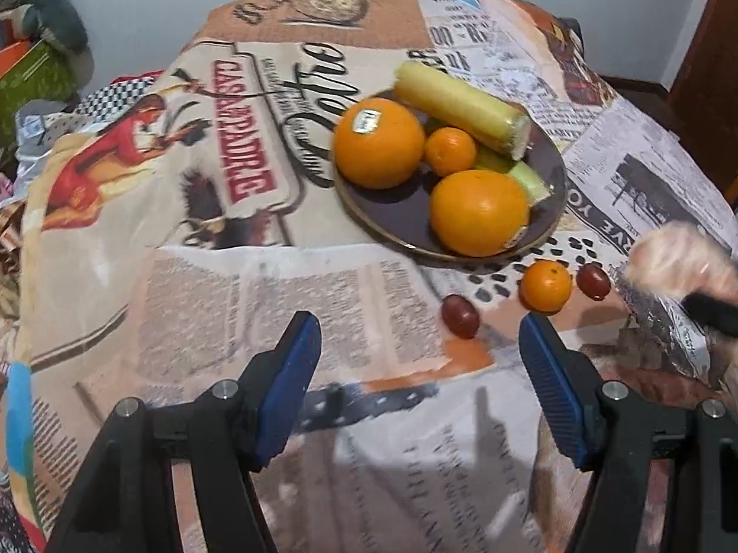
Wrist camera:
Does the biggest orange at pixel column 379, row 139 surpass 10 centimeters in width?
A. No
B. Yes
A
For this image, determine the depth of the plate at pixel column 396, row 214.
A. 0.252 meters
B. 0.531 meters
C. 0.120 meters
A
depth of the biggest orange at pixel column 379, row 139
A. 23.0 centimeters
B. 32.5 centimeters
A
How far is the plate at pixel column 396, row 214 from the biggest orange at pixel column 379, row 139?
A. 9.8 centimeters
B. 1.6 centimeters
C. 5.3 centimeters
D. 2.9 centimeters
C
